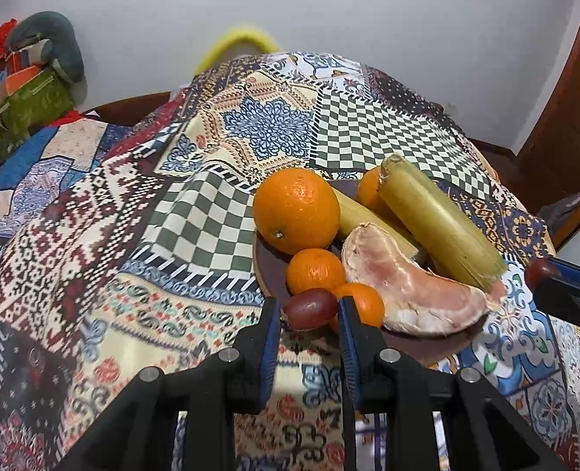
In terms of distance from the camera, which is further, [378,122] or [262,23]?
[262,23]

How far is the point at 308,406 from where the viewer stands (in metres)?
0.128

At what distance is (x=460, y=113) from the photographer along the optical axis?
136.4 centimetres

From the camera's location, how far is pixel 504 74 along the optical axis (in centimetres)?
106.3

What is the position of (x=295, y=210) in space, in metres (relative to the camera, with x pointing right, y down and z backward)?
(0.004, -0.016, -0.166)

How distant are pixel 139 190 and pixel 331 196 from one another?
0.170 metres

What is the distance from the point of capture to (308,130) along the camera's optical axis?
1.077 feet

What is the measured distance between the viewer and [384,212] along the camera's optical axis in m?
0.191

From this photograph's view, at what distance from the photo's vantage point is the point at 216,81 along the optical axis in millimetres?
413

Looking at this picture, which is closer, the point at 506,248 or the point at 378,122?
the point at 506,248

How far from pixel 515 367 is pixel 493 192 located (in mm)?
275

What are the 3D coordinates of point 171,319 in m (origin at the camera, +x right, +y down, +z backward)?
(-0.074, 0.051, -0.149)

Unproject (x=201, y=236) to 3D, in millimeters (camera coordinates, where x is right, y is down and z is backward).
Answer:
(-67, 1, -194)

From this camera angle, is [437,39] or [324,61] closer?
[324,61]

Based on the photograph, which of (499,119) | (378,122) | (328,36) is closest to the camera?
(378,122)

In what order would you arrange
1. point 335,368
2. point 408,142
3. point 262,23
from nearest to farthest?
point 335,368 < point 408,142 < point 262,23

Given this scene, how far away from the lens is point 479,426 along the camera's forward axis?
4.0 cm

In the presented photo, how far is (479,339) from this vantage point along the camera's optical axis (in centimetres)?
15.1

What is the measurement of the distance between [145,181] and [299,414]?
0.231m

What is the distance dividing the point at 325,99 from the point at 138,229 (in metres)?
0.327

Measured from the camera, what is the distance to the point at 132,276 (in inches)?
5.74

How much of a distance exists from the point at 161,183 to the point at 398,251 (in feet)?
0.702

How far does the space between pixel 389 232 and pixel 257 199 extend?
0.306 ft
